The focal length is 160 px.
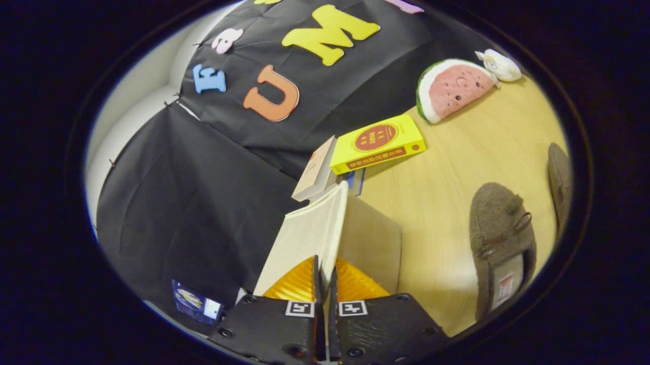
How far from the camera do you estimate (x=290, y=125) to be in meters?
0.84

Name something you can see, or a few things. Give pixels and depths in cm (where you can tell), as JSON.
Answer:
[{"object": "yellow book", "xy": [379, 141], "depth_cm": 41.1}, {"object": "watermelon-slice plush", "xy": [449, 89]}, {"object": "small white toy", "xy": [500, 65]}, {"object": "box", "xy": [370, 243]}, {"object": "beige book", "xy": [317, 170], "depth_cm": 54.0}, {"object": "brown fuzzy shoe", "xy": [500, 239]}]

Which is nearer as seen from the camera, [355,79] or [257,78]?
[355,79]

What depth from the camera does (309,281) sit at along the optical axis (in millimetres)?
95

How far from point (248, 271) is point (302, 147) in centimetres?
94.7

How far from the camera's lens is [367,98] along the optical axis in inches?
24.27

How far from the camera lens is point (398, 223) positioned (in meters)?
0.29

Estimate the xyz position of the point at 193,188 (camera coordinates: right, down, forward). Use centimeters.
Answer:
(-83.6, 2.5, 74.2)

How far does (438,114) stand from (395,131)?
0.14 metres

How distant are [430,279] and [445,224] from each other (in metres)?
0.11

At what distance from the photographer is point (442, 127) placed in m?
0.33

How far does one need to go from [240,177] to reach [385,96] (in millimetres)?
962

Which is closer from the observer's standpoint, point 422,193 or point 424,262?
point 424,262

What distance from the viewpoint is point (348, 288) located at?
88mm

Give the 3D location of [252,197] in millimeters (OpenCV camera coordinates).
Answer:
(-481, 86, 933)

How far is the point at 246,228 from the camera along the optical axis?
0.86 metres

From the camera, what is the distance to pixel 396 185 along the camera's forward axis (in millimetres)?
366
